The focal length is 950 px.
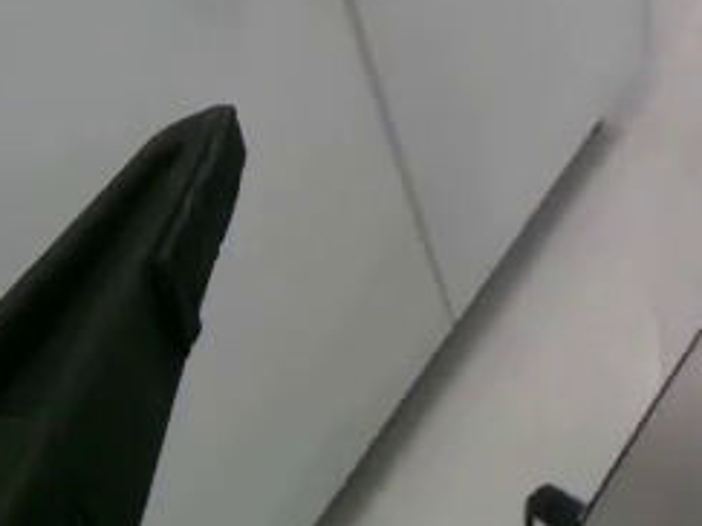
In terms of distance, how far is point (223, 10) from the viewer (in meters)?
0.52

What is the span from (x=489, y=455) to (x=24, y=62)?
0.60 metres

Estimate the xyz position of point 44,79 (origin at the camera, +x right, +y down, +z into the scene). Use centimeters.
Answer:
(-13.4, -8.3, 45.1)

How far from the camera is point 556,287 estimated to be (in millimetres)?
979

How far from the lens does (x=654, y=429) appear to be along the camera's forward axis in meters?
0.62

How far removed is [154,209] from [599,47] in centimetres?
84.6

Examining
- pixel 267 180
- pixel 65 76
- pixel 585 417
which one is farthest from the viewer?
pixel 585 417

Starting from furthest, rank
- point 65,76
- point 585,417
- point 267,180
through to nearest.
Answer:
1. point 585,417
2. point 267,180
3. point 65,76

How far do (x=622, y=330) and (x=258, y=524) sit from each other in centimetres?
41.9

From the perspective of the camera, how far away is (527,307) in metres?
0.97

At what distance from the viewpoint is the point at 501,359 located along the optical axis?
3.114ft

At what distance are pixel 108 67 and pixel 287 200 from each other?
0.17 m

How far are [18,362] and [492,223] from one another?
0.76m

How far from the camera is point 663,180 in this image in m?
1.02

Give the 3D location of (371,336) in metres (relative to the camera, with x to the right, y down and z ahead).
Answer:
(0.019, 0.056, 0.751)

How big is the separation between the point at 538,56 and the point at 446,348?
322 mm

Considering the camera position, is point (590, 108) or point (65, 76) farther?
point (590, 108)

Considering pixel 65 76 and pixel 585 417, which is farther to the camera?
pixel 585 417

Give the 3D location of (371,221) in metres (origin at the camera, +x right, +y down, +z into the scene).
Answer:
(0.017, -0.031, 0.695)

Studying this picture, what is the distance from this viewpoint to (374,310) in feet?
2.43

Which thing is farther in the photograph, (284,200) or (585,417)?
(585,417)

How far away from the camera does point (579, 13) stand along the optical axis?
0.83m

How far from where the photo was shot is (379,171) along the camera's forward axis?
0.68 m
